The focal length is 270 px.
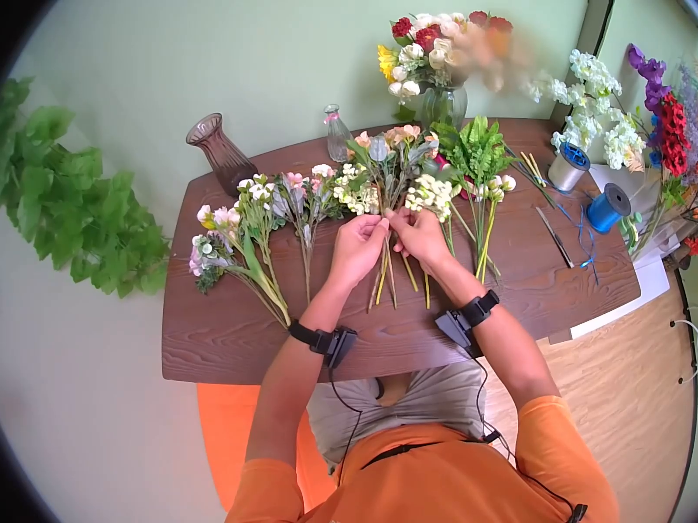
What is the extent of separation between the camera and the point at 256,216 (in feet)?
1.663

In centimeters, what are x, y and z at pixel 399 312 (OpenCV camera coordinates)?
(8.8, 9.1, 45.9)

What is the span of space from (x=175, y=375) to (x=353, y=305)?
0.467m

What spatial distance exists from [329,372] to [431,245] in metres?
0.272

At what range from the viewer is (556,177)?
1.587 ft

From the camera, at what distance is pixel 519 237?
0.465m

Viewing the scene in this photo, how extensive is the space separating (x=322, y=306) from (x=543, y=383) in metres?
0.348

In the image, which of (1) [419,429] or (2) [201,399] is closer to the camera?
(1) [419,429]

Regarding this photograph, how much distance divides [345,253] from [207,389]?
33.89 inches

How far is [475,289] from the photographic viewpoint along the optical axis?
35.6cm

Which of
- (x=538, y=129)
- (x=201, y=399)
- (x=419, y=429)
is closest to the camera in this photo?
(x=419, y=429)

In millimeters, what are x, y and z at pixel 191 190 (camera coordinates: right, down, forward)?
(-494, -217, 707)

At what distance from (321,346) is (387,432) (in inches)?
11.24

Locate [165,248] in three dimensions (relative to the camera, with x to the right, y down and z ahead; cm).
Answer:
(-55.9, -3.8, 66.8)

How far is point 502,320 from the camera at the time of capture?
1.088ft

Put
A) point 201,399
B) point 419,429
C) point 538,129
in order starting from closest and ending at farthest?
point 419,429 → point 538,129 → point 201,399

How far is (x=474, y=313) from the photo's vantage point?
1.162 feet

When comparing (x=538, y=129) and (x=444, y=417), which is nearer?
(x=444, y=417)

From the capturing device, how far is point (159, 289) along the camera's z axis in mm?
662

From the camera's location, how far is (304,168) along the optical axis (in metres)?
0.633

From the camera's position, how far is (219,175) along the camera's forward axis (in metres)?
0.582

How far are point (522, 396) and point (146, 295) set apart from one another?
37.55 inches
